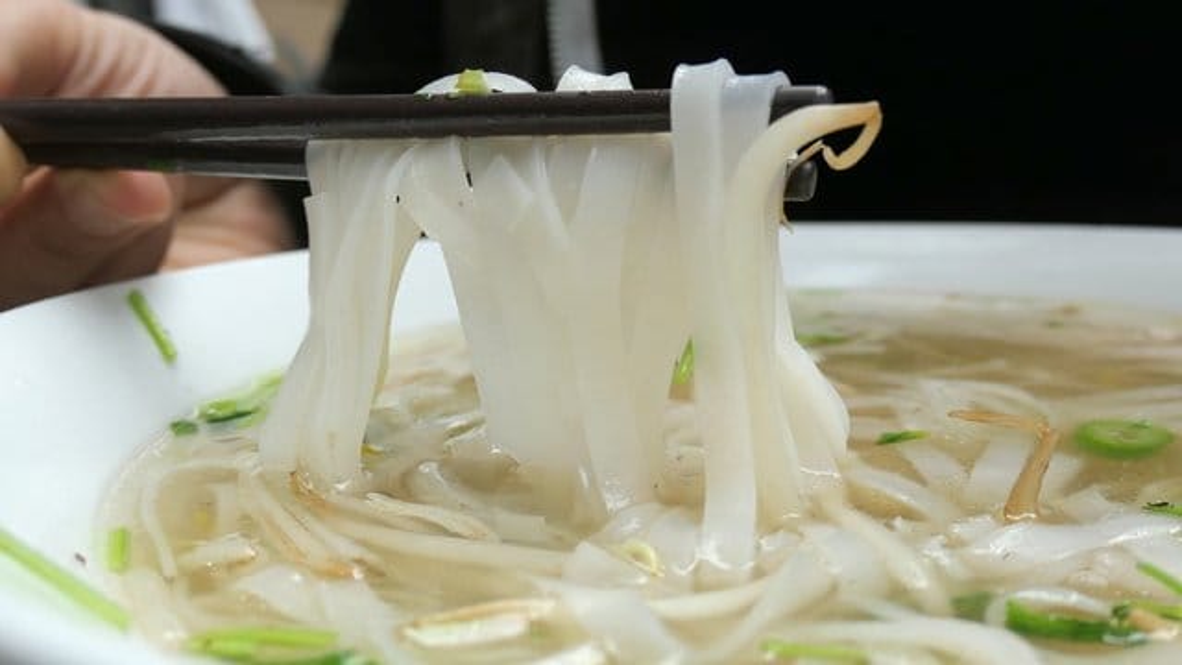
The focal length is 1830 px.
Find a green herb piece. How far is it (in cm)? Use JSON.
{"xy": [1070, 627], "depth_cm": 19.6}
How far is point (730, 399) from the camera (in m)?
0.217
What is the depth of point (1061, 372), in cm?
29.6
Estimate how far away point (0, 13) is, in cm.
28.3
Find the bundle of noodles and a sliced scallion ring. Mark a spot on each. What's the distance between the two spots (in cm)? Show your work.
Bundle of noodles: at (588, 305), depth ≈ 22.5 cm
Sliced scallion ring: at (1121, 438), depth ≈ 25.2 cm
Difference across the image ≈ 7.6 cm
Depth difference = 25.2 - 22.5 = 2.7 cm
Total distance = √(difference across the image² + depth difference²) = √(7.6² + 2.7²) = 8.1 cm
